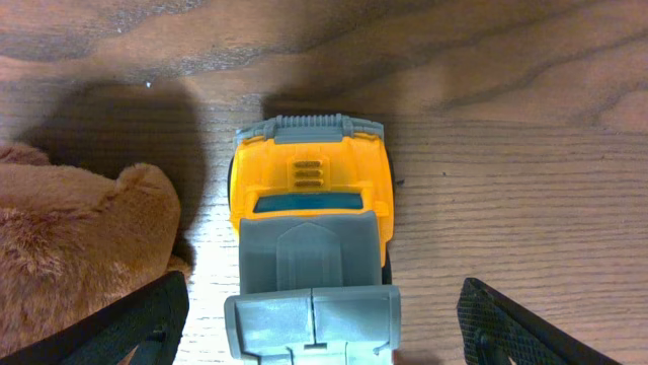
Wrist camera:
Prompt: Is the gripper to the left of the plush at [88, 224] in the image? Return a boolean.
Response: False

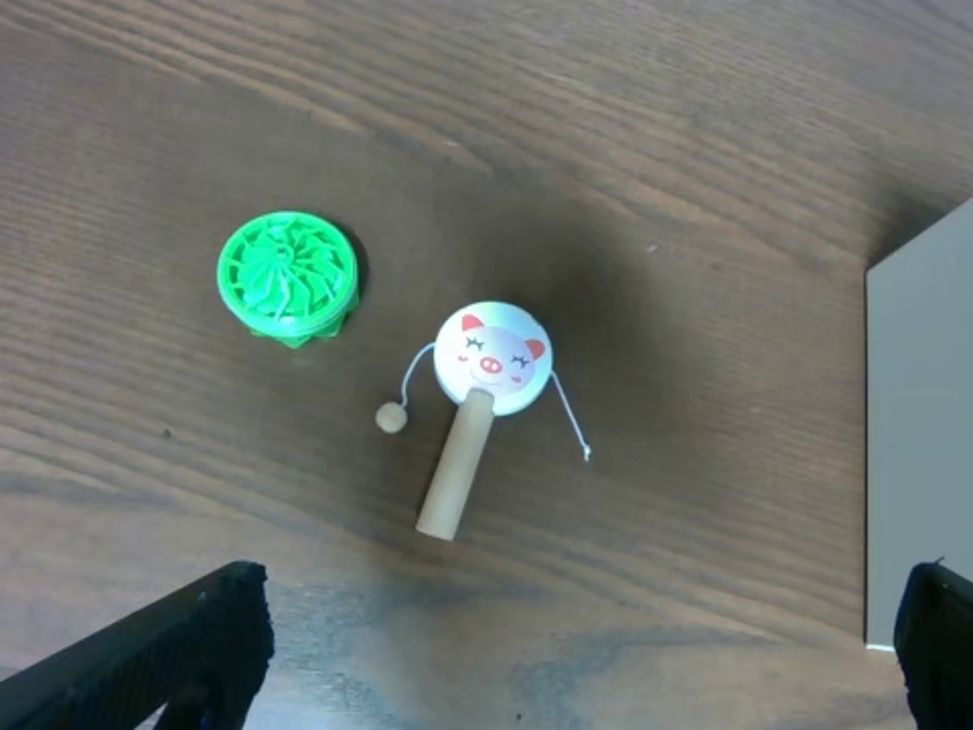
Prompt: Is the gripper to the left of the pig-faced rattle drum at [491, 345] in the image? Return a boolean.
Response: False

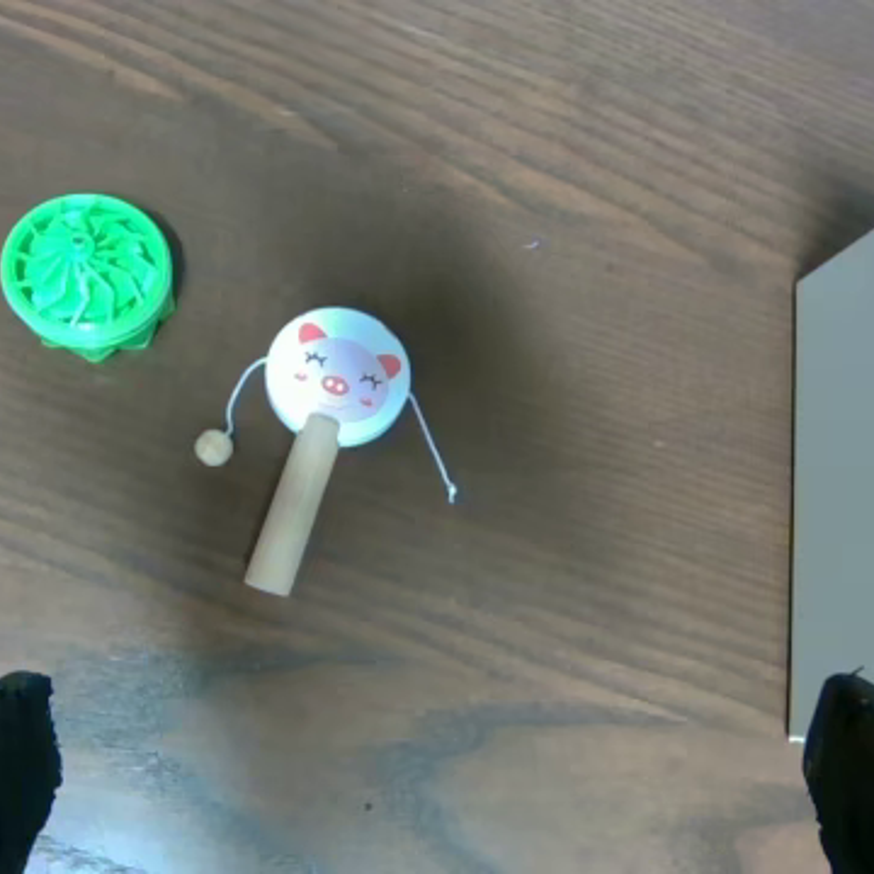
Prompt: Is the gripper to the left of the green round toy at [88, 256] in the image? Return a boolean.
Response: False

